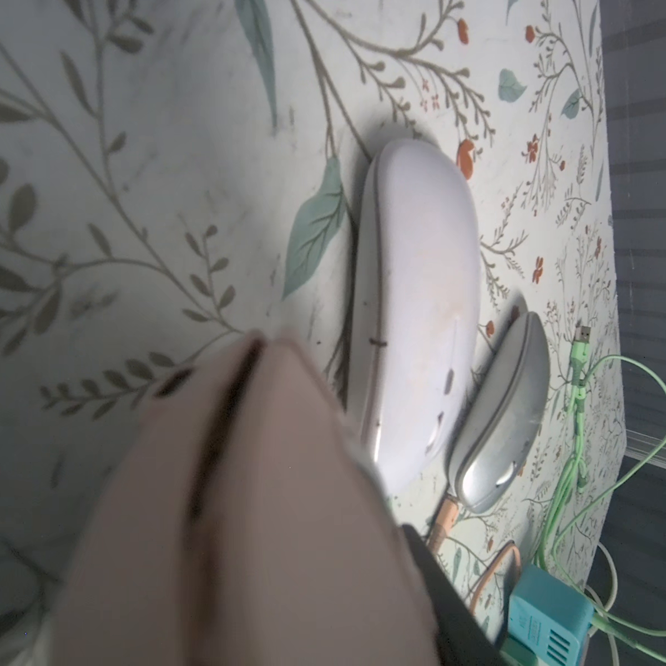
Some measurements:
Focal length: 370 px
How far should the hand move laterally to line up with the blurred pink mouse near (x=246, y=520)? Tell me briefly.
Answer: Approximately 1.2cm to the left.
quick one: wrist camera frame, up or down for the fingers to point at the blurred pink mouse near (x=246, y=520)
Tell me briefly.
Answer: Up in the wrist-cam view.
